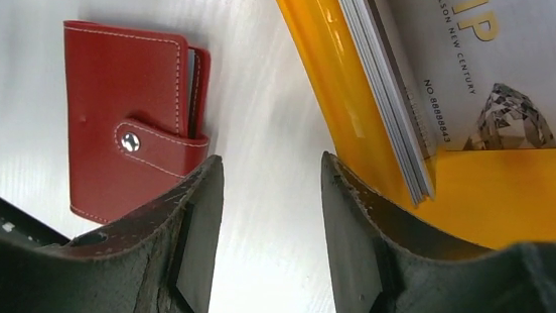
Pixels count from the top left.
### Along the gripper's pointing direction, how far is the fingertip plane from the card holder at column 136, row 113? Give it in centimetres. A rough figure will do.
3 cm

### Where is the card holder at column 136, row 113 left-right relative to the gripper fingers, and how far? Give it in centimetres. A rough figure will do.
left: 6 cm

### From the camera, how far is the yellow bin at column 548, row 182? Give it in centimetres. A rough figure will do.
11 cm

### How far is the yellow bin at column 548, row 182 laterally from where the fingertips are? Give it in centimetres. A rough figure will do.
right: 8 cm

